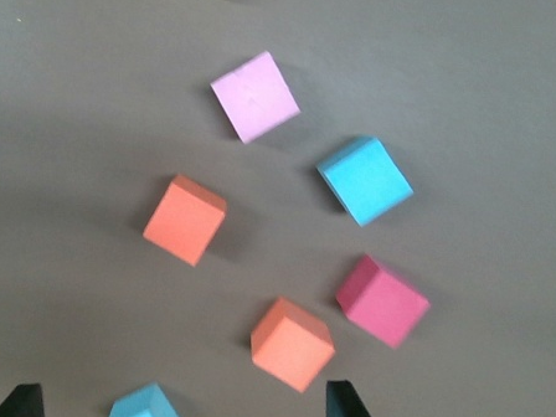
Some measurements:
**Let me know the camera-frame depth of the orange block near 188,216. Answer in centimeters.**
46.1

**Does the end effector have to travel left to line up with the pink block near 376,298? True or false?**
False

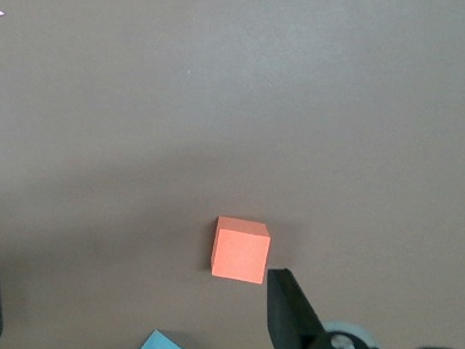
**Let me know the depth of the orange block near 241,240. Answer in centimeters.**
54.7

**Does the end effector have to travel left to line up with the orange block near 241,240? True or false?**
False

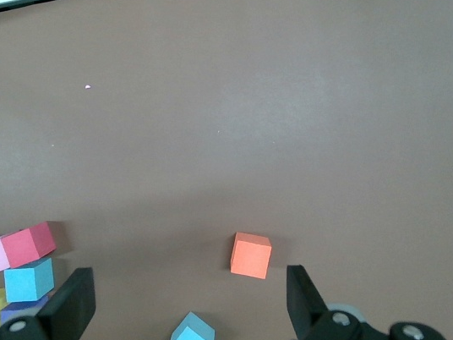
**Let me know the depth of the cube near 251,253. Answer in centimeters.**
57.4

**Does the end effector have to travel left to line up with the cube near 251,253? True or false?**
False

